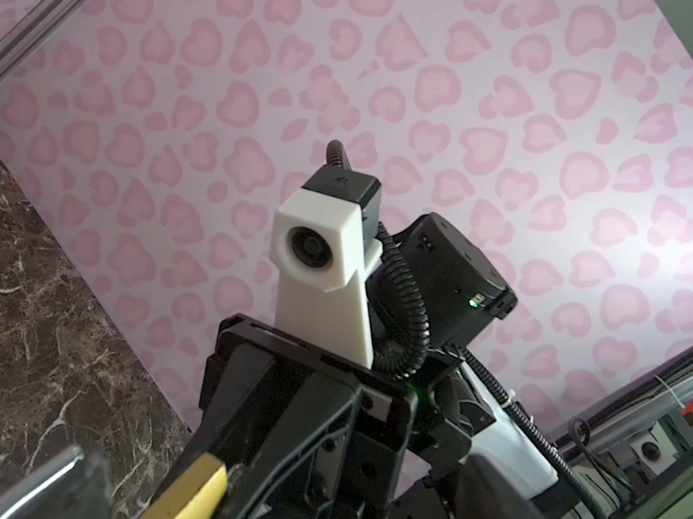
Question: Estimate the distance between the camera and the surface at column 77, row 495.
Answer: 80 millimetres

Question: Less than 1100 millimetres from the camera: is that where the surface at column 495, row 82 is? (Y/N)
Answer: Y

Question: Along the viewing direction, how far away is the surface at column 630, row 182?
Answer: 812 millimetres

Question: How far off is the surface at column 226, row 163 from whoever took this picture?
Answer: 789 millimetres

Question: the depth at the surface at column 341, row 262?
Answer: 197 millimetres

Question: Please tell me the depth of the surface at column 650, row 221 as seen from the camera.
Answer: 826 millimetres

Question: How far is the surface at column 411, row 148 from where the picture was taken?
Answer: 790 millimetres

